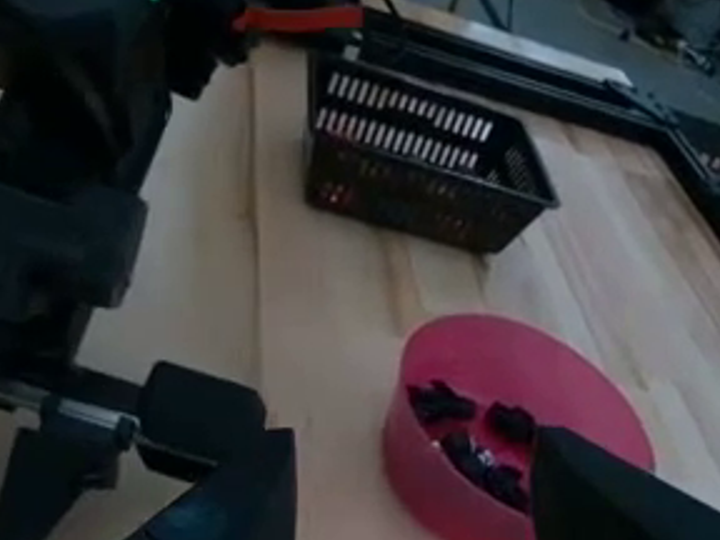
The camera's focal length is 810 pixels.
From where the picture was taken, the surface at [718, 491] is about 42.6 cm away.
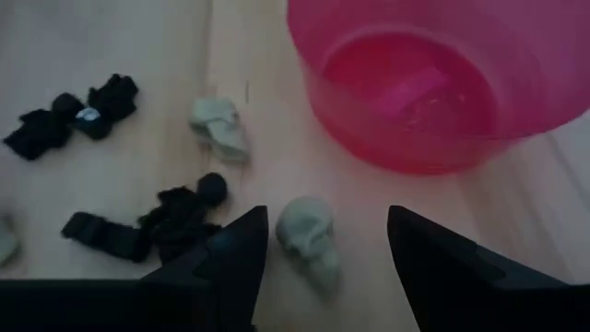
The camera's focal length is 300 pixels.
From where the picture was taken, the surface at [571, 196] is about 12.6 cm away.
